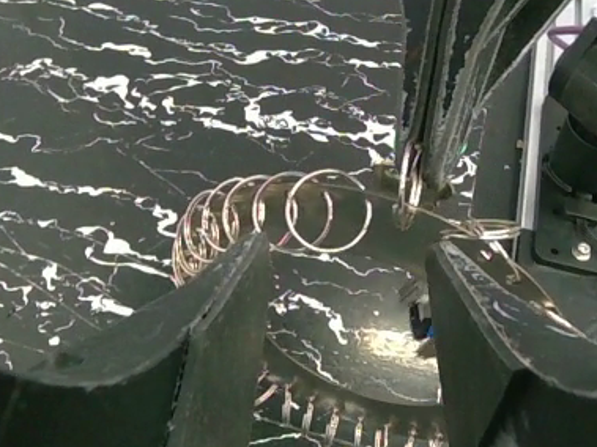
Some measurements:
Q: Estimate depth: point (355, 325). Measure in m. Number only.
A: 0.436
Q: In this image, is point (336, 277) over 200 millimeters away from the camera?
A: yes
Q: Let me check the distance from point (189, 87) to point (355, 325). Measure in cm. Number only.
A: 28.7
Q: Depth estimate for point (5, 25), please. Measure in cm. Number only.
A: 64.0
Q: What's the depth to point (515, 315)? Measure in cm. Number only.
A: 9.1
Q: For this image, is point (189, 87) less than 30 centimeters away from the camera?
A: no
